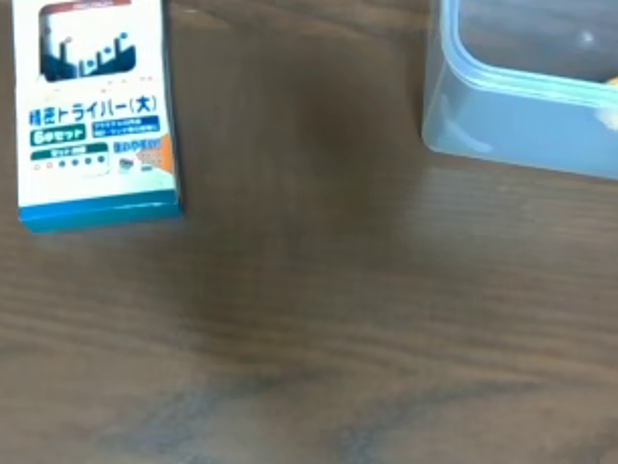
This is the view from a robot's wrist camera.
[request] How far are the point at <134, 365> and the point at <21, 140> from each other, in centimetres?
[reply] 12.3 cm
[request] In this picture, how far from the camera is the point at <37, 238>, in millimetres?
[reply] 326 mm
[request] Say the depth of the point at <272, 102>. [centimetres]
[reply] 35.4 cm
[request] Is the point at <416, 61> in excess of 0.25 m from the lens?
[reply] yes
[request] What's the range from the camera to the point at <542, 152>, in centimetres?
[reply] 33.8 cm
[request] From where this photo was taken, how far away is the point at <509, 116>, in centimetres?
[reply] 29.8 cm
